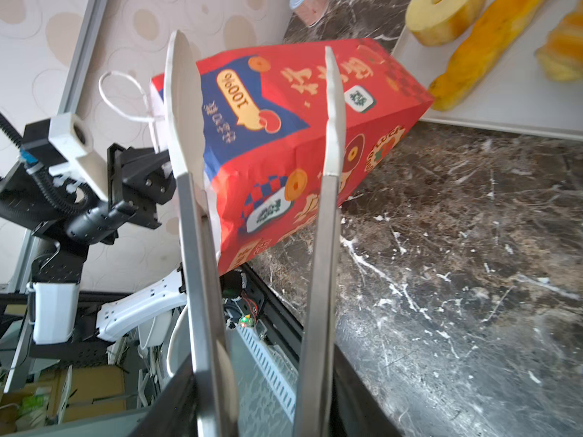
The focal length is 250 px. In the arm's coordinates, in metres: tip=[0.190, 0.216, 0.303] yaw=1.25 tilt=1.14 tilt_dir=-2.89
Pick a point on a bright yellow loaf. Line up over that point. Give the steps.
Bright yellow loaf: at (506, 17)
Spot straight below the gripper: (464, 336)
Offset right in the picture ≈ 0.130 m
Offset up in the picture ≈ 0.315 m
Picture right, in the arm's axes = (cos(yaw), sin(yaw)) = (cos(1.25), sin(1.25)) = (0.315, 0.949)
Picture up, in the arm's axes = (-sin(yaw), cos(yaw)) = (-0.949, 0.315)
Move = offset right × picture right + offset up × picture up = 0.130 × (0.315, 0.949) + 0.315 × (-0.949, 0.315) = (-0.258, 0.223) m
Target = tip + move = (0.190, 0.216) + (-0.258, 0.223) = (-0.068, 0.439) m
Length of the move = √((-0.258)² + 0.223²) = 0.341 m
Lined up already (within 0.02 m)? 0.341 ≥ 0.02, so no
